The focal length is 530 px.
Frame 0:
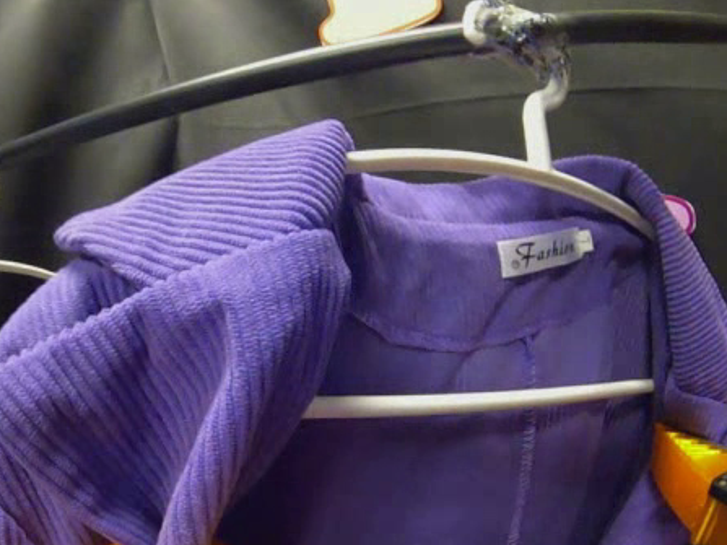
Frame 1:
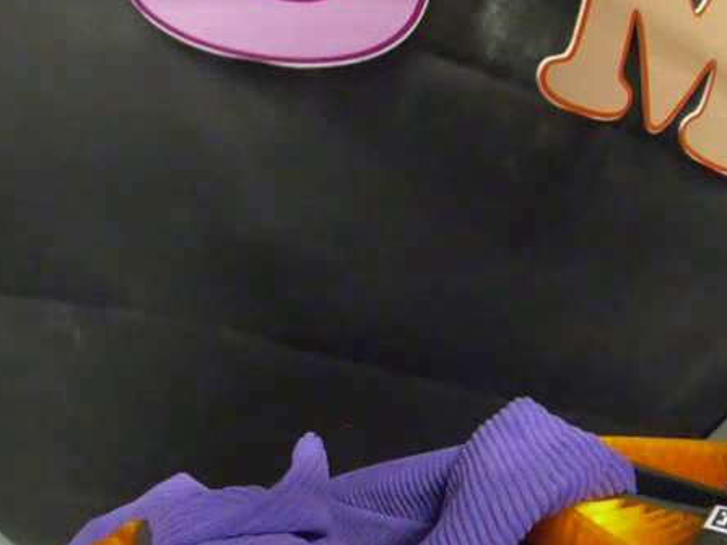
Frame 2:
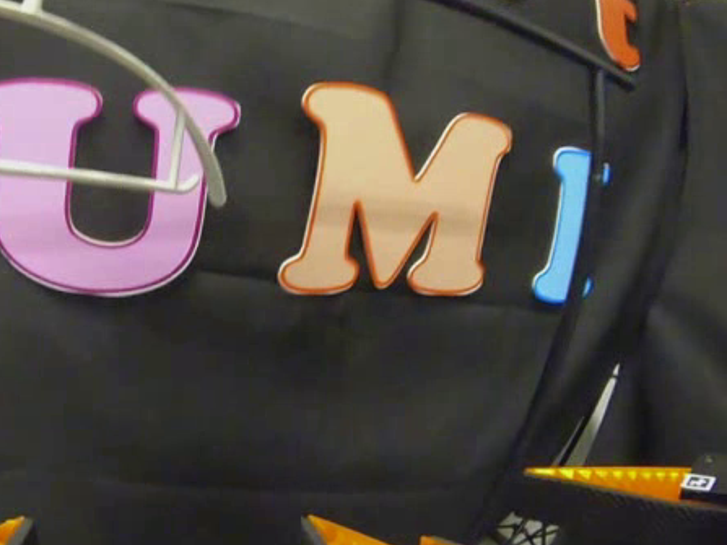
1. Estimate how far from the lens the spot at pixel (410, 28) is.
Seen from the camera, the spot at pixel (410, 28) lies at a depth of 643 millimetres.
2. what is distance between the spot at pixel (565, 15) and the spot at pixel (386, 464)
As the crow flies, the spot at pixel (565, 15) to the spot at pixel (386, 464) is 890 millimetres.
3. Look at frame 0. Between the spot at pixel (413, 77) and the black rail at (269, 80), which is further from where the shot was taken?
Between the black rail at (269, 80) and the spot at pixel (413, 77), the one lying at greater depth is the spot at pixel (413, 77).
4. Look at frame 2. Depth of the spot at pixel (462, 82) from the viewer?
The camera depth at the spot at pixel (462, 82) is 680 millimetres.
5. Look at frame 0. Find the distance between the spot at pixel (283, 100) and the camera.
The z-distance from the camera to the spot at pixel (283, 100) is 621 millimetres.
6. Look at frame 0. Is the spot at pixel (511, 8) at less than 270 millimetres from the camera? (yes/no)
Yes.
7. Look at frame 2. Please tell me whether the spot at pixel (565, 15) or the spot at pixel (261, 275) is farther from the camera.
Between the spot at pixel (565, 15) and the spot at pixel (261, 275), the one lying at greater depth is the spot at pixel (565, 15).
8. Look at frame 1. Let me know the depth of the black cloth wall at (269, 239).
The distance from the camera to the black cloth wall at (269, 239) is 424 millimetres.
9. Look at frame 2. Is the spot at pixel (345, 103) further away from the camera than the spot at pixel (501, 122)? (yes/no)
No.
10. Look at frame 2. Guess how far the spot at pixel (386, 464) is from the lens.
From the lens, the spot at pixel (386, 464) is about 724 millimetres away.
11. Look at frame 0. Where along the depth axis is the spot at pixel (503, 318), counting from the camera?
Seen from the camera, the spot at pixel (503, 318) lies at a depth of 205 millimetres.
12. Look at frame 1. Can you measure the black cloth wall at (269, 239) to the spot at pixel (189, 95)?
A string stretched from the black cloth wall at (269, 239) to the spot at pixel (189, 95) would measure 148 millimetres.
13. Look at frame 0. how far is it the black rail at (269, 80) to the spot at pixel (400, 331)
The vector from the black rail at (269, 80) to the spot at pixel (400, 331) has a length of 140 millimetres.
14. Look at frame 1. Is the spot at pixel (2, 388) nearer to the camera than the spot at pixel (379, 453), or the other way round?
The nearer to the camera, of the spot at pixel (379, 453) and the spot at pixel (2, 388), is the spot at pixel (2, 388).
